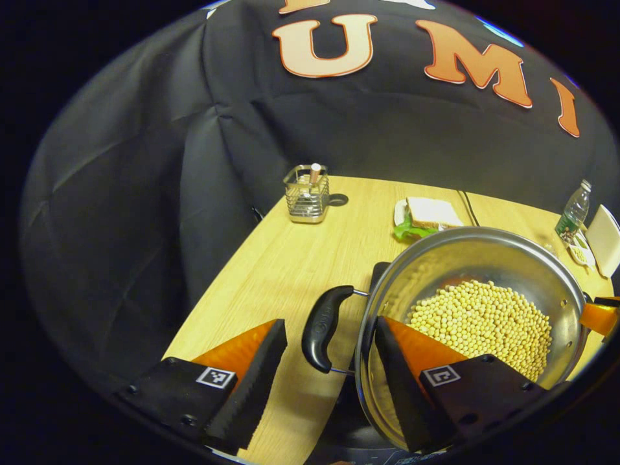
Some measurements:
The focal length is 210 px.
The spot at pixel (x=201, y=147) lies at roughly 557 millimetres from the camera.
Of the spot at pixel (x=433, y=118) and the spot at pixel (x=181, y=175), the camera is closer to the spot at pixel (x=433, y=118).
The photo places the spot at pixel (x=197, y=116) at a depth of 498 millimetres.
